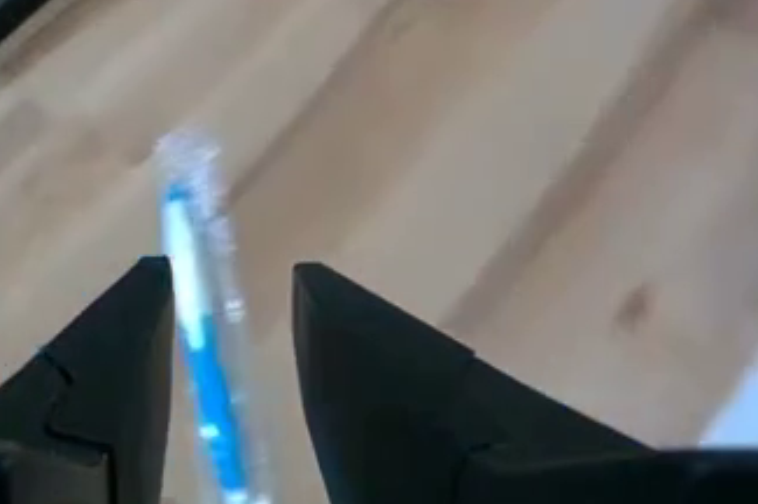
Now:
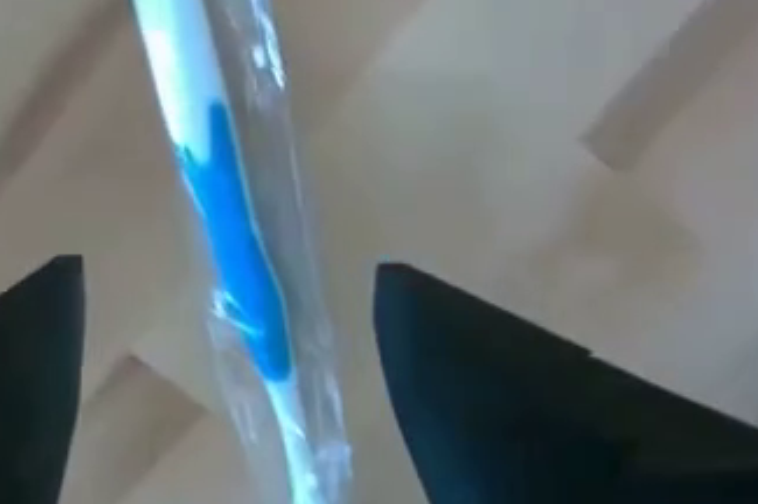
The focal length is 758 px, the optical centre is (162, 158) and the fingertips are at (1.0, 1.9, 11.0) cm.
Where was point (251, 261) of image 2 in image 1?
[223, 417]
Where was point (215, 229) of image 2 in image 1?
[202, 389]
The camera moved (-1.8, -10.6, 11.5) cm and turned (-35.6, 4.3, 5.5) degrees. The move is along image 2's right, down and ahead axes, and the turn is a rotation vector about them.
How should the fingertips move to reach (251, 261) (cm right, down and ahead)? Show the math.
In image 1: (223, 417)
Lens distortion: small
Corrected for the turn = (223, 417) rotated by (35.6, -4.3, -5.5) degrees = (165, -74)
Disparity in y = -74 - 261 = -335 px
Pixels from centre = -74 - 158 = -232 px
Depth = (focal length * move down - pixels from centre * move ahead) / disparity = (758 * (-10.6) - (-232) * 11.5) / (-335) = (-8034.8 - (-2668)) / (-335) = -5366.8 / (-335) = 16.0 cm
Right of the camera = (x - centre x) * depth / focal length = (251 - 162) * 16.0 / 758 = 1.9 cm
Down from the camera = (y - centre y) * depth / focal length = (261 - 158) * 16.0 / 758 = 2.2 cm
Offset = (right, down, depth) - fingertips = (1.9, 2.2, 16.0) - (1.0, 1.9, 11.0) = (0.9, 0.3, 5.0) cm
Between the fingers? no
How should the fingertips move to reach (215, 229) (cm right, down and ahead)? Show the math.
In image 1: (202, 389)
Lens distortion: small
Corrected for the turn = (202, 389) rotated by (35.6, -4.3, -5.5) degrees = (142, -99)
Disparity in y = -99 - 229 = -328 px
Pixels from centre = -99 - 158 = -257 px
Depth = (focal length * move down - pixels from centre * move ahead) / disparity = (758 * (-10.6) - (-257) * 11.5) / (-328) = (-8034.8 - (-2955.5)) / (-328) = -5079.3 / (-328) = 15.5 cm
Right of the camera = (x - centre x) * depth / focal length = (215 - 162) * 15.5 / 758 = 1.1 cm
Down from the camera = (y - centre y) * depth / focal length = (229 - 158) * 15.5 / 758 = 1.5 cm
Offset = (right, down, depth) - fingertips = (1.1, 1.5, 15.5) - (1.0, 1.9, 11.0) = (0.1, -0.4, 4.5) cm
Between the fingers? no
